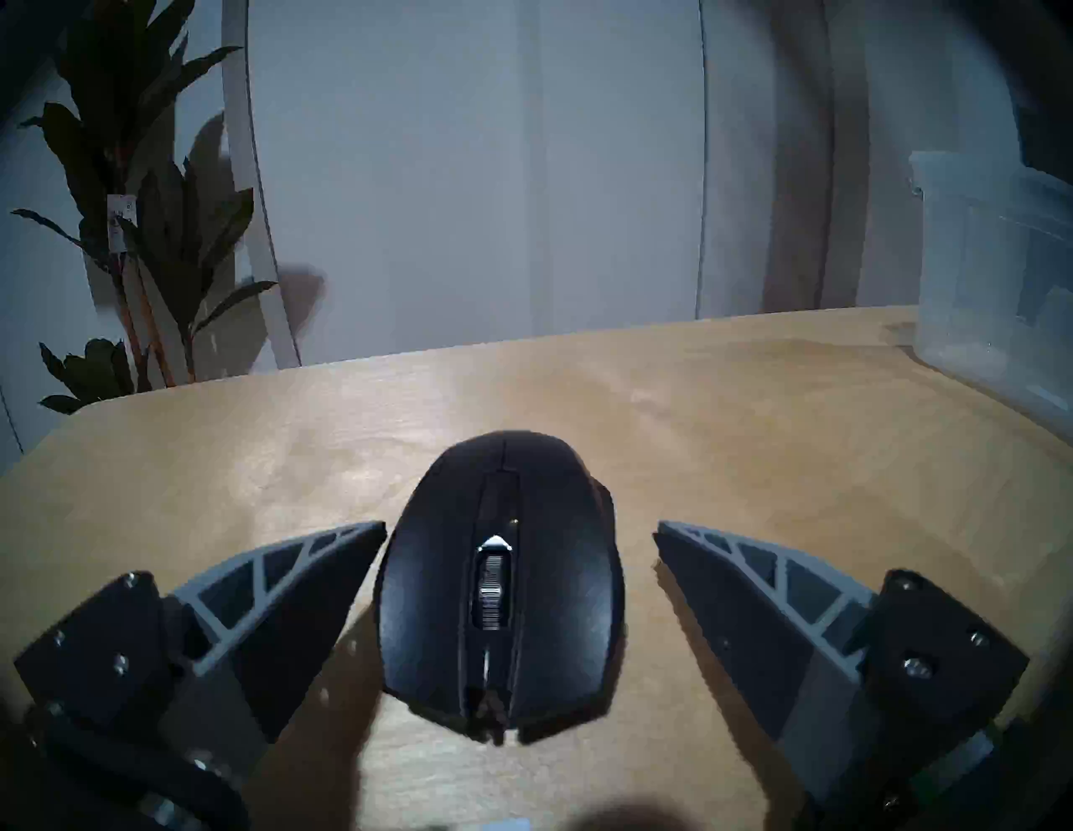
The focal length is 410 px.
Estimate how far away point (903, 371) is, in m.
0.263
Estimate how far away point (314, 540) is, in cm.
9.3
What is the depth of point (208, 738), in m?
0.048
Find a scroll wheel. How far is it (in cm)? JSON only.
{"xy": [493, 569], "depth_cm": 8.8}
